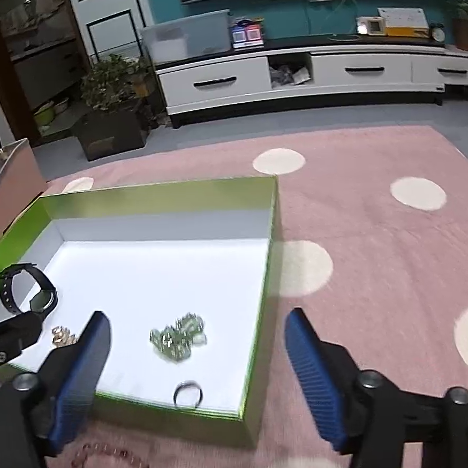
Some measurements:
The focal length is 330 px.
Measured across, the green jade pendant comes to 4 centimeters.
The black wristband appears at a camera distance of 32 centimeters.
